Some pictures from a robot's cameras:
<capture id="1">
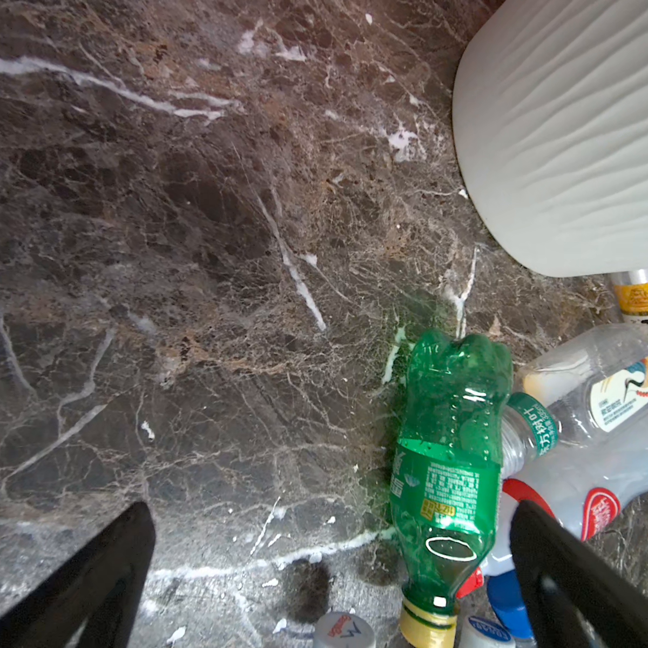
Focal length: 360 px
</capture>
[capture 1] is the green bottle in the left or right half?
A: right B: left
A: right
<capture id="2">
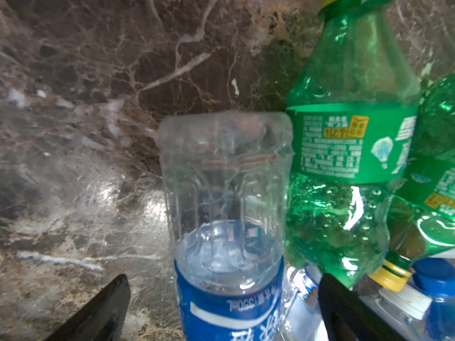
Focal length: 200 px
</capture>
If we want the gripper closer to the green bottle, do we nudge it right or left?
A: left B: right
B: right
